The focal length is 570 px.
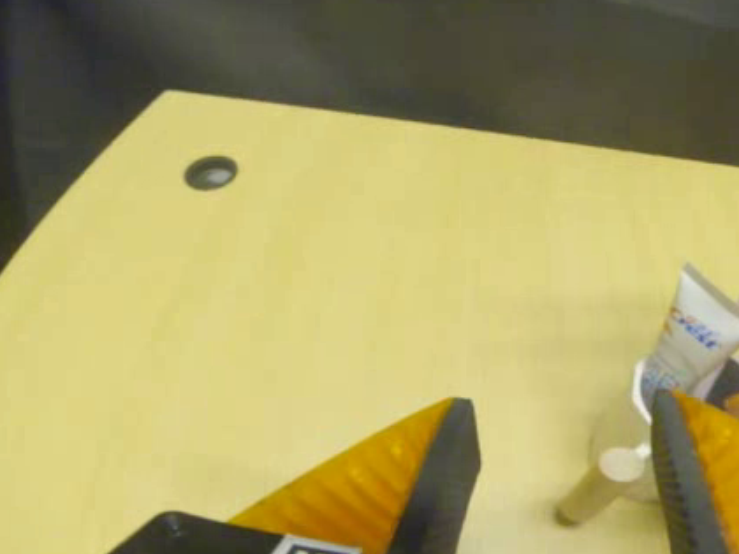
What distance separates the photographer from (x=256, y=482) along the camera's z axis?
323mm

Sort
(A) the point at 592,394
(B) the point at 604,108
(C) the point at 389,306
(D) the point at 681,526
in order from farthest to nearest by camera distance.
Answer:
(B) the point at 604,108, (C) the point at 389,306, (A) the point at 592,394, (D) the point at 681,526

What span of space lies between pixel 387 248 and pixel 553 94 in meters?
0.327

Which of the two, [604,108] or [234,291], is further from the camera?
[604,108]

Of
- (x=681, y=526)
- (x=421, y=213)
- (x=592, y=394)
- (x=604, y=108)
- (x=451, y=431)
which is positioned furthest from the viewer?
(x=604, y=108)

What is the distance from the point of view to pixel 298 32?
635 mm

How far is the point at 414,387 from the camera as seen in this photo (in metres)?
0.376

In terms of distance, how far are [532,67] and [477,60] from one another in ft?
0.219

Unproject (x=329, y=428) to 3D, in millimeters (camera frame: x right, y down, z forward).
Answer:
(-32, 111, 354)

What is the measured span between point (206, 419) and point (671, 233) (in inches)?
18.04

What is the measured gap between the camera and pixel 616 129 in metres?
0.620

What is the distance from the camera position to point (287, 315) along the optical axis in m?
0.421

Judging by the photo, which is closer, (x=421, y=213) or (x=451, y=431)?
(x=451, y=431)

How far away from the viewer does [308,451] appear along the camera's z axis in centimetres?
34.1

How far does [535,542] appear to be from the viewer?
0.949 ft

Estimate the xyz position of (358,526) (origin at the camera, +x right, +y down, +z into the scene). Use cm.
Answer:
(-0.7, 5.7, 10.3)

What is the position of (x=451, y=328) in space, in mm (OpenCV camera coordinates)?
(59, 43, 414)

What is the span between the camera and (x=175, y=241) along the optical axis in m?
0.472

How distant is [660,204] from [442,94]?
12.14 inches

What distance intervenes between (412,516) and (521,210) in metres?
0.458

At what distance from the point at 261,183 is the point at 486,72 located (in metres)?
0.309

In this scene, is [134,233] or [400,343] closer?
[400,343]

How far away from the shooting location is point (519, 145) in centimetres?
61.1
